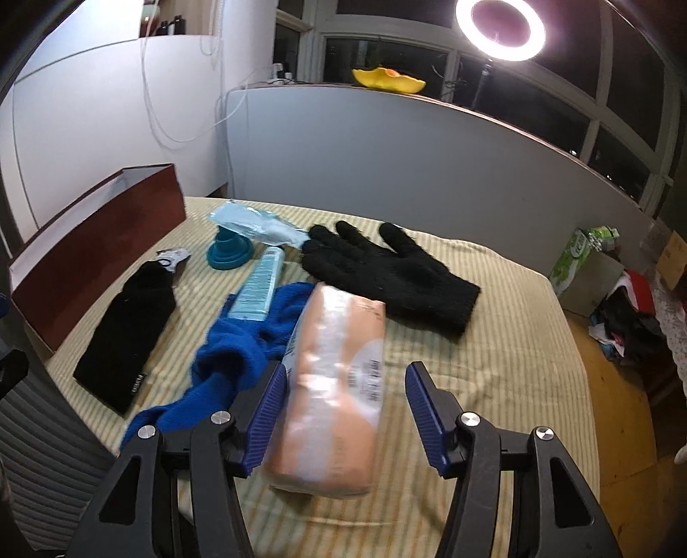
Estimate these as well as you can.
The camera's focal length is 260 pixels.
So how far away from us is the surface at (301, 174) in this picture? 707 millimetres
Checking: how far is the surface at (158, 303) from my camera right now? 206 millimetres
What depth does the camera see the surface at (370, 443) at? 105 millimetres
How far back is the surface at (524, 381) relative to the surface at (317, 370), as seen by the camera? 87 millimetres
